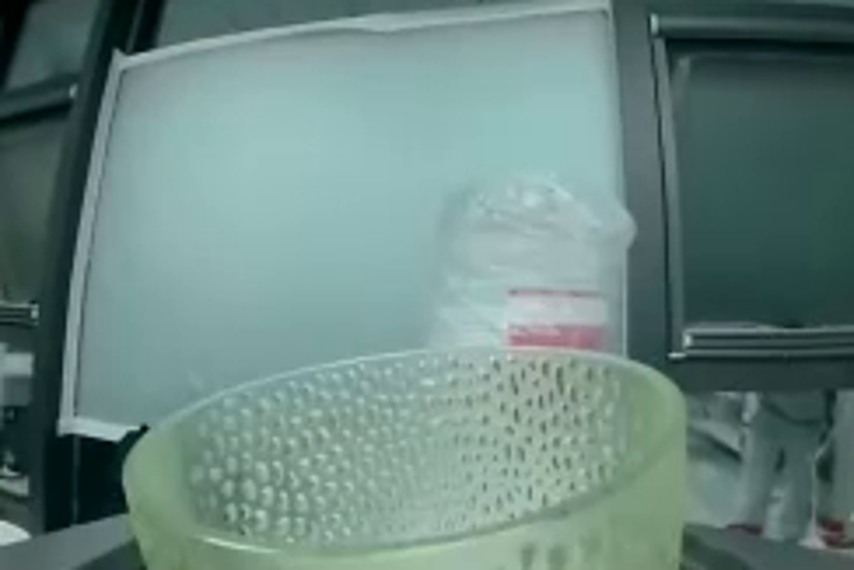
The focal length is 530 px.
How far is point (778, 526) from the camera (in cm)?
142.9
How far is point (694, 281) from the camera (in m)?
1.238
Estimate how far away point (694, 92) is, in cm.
128.4
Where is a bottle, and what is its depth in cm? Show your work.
Location: (530, 260)
Opposite edges: (442, 259), (623, 276)
Span in pixels = √((623 − 442)² + (276 − 259)²) = 182 px
True span ≈ 23.6 cm
Distance = focal length × true span ÷ span in pixels = 530 × 23.6 ÷ 182 = 68.7 cm
